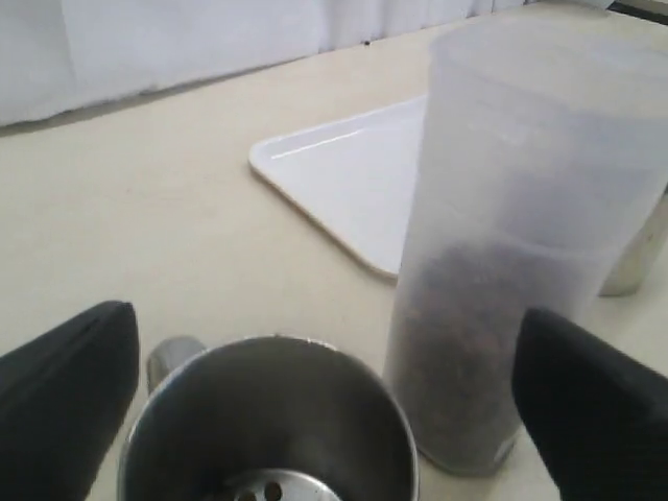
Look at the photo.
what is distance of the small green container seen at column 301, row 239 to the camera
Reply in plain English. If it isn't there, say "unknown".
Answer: unknown
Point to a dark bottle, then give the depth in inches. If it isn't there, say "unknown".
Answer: unknown
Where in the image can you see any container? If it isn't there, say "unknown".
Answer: column 523, row 231
